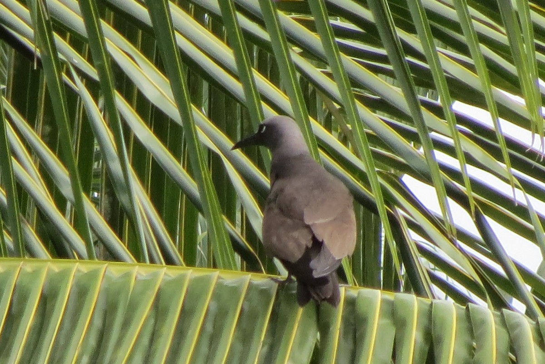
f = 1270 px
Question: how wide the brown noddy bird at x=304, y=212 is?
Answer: 0.13 metres.

